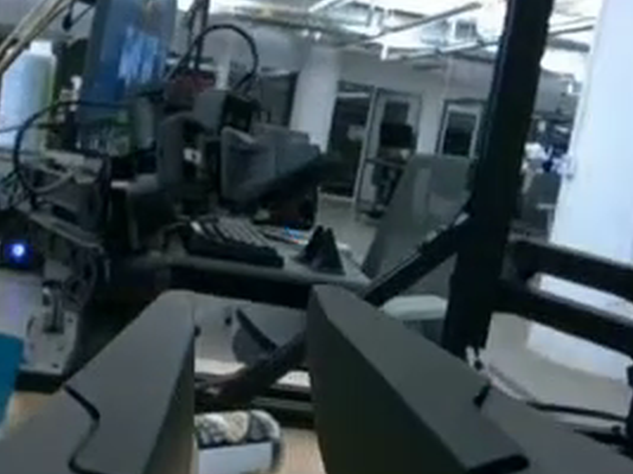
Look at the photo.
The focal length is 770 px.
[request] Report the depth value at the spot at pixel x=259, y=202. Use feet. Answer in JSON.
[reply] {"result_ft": 2.1}
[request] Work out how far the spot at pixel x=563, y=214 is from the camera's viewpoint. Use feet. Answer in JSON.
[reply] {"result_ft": 14.3}
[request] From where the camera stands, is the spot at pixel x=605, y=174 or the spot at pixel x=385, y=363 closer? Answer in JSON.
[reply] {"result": "spot at pixel x=385, y=363"}
